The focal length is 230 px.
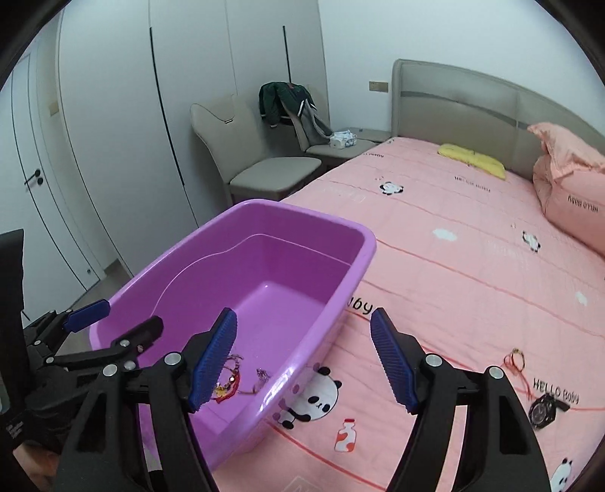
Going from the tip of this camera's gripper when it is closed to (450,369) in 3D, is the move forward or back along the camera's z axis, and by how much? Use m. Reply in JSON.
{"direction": "back", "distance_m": 0.060}

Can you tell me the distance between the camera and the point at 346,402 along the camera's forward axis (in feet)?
0.96

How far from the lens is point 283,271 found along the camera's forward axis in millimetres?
453

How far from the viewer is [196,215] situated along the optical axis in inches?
50.94

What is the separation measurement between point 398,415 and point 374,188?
2.424 ft

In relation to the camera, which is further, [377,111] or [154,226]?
[377,111]

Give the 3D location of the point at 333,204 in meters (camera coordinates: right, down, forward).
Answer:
(0.096, -0.173, 0.734)

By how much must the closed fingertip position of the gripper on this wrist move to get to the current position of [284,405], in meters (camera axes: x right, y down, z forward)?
(-0.026, 0.154, 0.129)

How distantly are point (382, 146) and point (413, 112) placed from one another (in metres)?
0.46

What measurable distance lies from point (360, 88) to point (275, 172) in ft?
4.25

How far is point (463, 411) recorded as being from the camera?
240mm

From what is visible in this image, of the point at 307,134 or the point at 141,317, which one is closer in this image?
the point at 141,317

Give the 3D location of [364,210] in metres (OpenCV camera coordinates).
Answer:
(0.186, -0.147, 0.692)

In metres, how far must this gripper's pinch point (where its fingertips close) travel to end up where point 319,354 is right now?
0.18

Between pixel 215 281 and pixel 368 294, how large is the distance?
0.29 meters

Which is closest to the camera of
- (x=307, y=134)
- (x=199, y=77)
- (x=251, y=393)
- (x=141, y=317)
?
(x=141, y=317)

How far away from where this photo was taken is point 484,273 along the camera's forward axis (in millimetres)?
454

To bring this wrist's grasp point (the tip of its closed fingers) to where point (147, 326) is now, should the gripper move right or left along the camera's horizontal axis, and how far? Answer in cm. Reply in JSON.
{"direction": "left", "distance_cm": 11.6}

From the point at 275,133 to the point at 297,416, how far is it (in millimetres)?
1669

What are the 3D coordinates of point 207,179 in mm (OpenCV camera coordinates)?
(-579, -470, 1249)

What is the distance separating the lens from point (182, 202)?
3.866 feet

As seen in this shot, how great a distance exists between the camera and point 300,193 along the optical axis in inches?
32.16

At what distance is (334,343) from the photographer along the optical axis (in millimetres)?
373

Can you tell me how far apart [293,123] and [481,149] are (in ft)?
4.19

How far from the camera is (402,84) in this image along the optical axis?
1.21m

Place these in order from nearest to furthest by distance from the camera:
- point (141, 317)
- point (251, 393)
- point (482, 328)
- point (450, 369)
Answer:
point (450, 369), point (141, 317), point (251, 393), point (482, 328)
